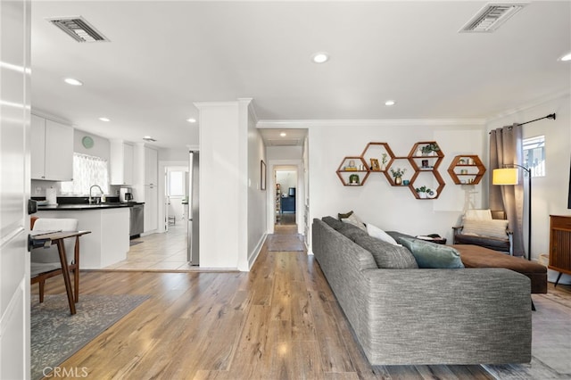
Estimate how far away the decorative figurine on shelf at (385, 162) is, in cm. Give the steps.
Edge pixels: (383, 153), (384, 170)
Physical size: about 31.0 cm
Size in the image = sqrt((384 - 383)^2 + (170 - 153)^2) = 17 px
Focal length: about 250 px
Distance = focal length * physical size / size in the image = 250 * 31.0 / 17 = 455.9 cm
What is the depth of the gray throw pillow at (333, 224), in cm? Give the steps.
Edge pixels: (324, 216), (343, 229)
Physical size: about 31.4 cm
Size in the image = sqrt((343 - 324)^2 + (229 - 216)^2) = 23 px
Distance = focal length * physical size / size in the image = 250 * 31.4 / 23 = 341.3 cm
